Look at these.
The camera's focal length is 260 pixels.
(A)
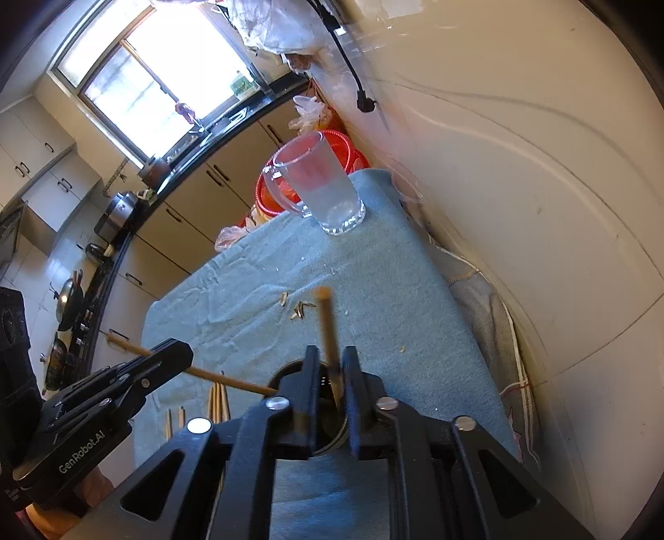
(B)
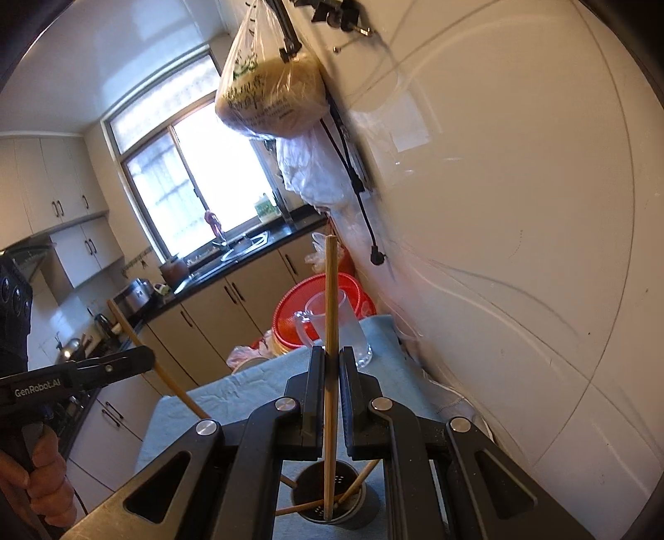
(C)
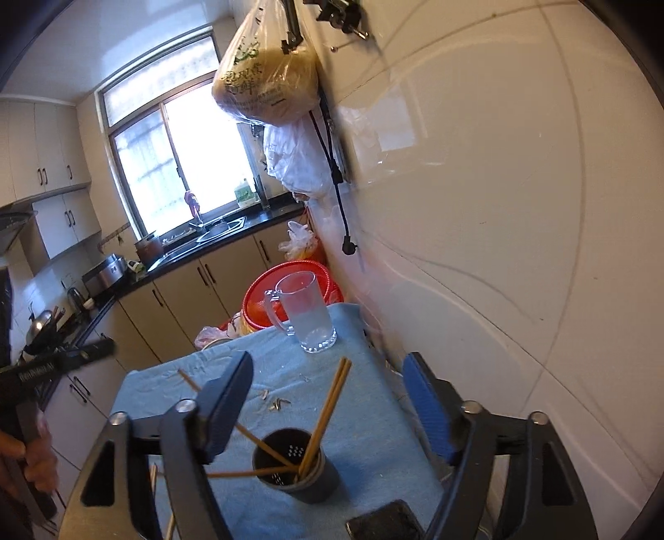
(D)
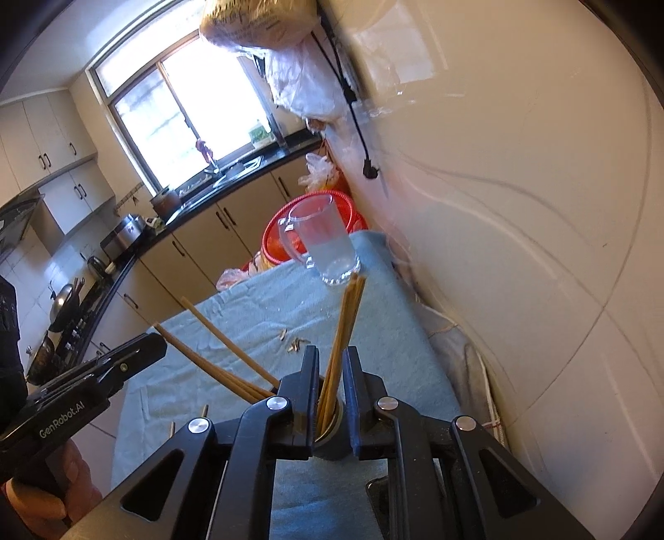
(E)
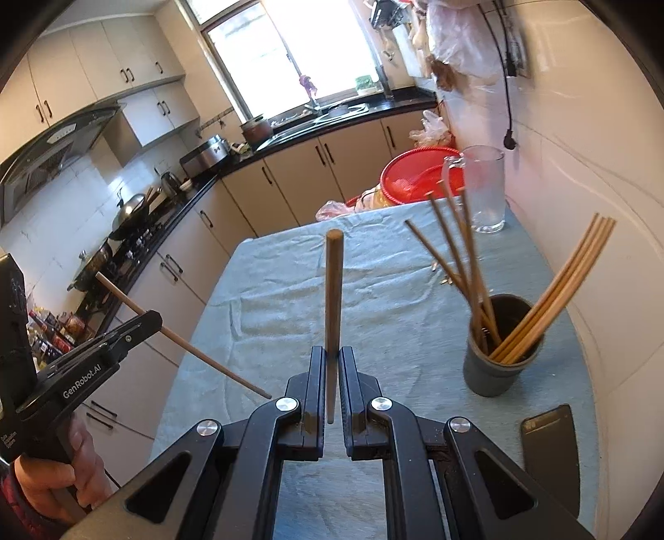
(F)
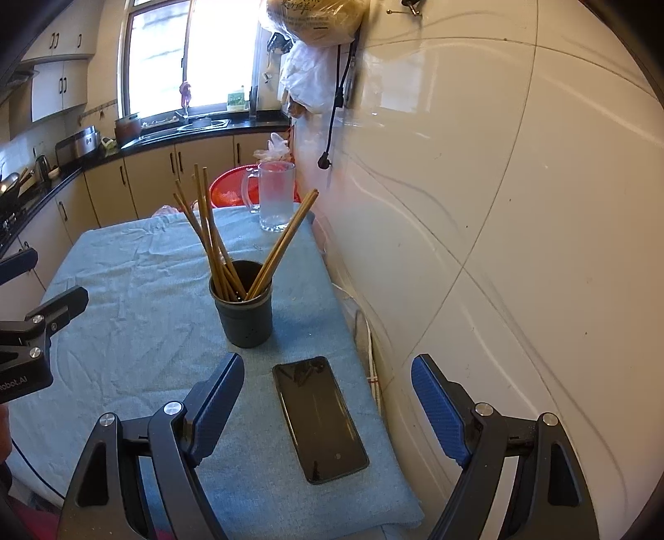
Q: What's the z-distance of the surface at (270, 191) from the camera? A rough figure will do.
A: Roughly 51 centimeters.
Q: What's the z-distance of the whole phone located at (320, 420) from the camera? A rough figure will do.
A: Roughly 28 centimeters.
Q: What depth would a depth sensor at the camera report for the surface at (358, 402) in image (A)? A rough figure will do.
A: Roughly 8 centimeters.
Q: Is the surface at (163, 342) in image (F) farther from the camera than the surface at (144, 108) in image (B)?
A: No.
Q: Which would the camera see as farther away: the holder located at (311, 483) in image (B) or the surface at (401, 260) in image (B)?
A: The surface at (401, 260) in image (B).
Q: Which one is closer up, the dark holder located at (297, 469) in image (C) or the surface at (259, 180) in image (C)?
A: The dark holder located at (297, 469) in image (C).
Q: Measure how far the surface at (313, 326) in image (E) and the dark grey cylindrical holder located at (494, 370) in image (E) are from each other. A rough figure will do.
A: Roughly 29 centimeters.
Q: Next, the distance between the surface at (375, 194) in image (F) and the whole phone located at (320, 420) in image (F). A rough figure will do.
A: Roughly 43 centimeters.
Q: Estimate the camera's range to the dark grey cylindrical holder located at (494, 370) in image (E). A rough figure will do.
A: Roughly 19 centimeters.
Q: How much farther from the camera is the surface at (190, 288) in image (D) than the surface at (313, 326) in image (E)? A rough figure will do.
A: 126 centimeters.
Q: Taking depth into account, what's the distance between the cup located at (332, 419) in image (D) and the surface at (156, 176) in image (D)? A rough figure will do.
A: Roughly 232 centimeters.
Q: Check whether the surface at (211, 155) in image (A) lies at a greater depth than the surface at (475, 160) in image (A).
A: Yes.
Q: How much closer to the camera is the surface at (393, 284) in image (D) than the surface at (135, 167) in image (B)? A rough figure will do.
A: 117 centimeters.
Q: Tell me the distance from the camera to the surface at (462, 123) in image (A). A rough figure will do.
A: Roughly 22 centimeters.
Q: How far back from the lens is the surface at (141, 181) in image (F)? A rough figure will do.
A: Roughly 120 centimeters.
